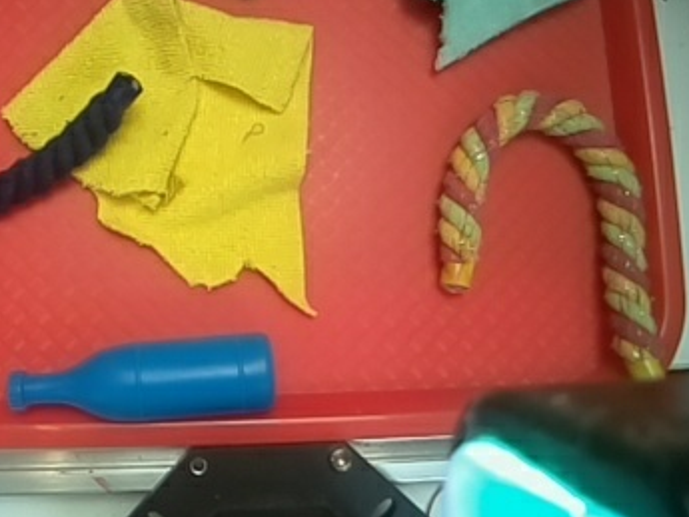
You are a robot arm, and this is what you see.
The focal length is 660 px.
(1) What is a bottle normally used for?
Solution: It is normally used for holding liquids.
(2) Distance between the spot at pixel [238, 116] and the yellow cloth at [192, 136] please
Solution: approx 2.5 cm
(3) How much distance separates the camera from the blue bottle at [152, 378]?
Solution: Close to 28.5 cm.
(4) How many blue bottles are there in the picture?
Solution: One blue bottle.
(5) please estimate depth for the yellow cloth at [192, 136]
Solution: Roughly 32.2 cm.
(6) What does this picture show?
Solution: A red tray holds a yellow cloth, a blue toy-like bottle, a dark rope and a multicoloured twisted cane shape, with parts of a robot gripper at the bottom edge.
